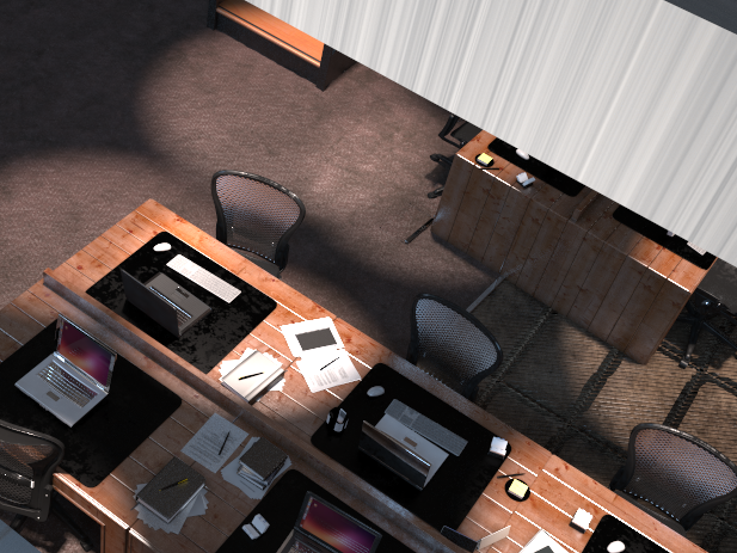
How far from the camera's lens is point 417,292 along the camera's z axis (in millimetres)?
7199

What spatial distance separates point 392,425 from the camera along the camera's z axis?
543cm

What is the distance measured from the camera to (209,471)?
5.09 meters

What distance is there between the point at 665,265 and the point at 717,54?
6.72m

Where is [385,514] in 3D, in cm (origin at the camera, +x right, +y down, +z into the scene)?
(8, 114, 510)

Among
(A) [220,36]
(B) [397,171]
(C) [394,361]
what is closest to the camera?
(C) [394,361]

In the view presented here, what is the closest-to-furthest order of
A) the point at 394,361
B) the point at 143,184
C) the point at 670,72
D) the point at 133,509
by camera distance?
the point at 670,72 → the point at 133,509 → the point at 394,361 → the point at 143,184

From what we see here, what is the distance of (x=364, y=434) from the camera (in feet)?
16.9

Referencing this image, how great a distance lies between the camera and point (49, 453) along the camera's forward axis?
497cm

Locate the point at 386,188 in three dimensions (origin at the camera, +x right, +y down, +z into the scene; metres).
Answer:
(0.13, -0.65, 7.86)

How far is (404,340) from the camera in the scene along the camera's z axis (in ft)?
22.6

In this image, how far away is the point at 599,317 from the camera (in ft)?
23.5

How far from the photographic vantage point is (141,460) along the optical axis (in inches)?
199

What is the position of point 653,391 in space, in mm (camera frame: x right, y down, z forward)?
(1853, 746, 7018)

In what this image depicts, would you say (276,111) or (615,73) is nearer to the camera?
(615,73)

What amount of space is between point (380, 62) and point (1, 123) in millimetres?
7757

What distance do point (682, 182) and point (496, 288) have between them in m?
7.14

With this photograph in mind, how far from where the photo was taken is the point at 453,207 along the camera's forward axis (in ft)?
24.2

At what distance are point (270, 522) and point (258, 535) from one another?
0.34ft

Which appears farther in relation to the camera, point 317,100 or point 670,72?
point 317,100

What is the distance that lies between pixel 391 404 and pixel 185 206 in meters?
2.53

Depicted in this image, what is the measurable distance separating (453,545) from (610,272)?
8.44 ft

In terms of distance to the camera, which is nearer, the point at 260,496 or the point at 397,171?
the point at 260,496
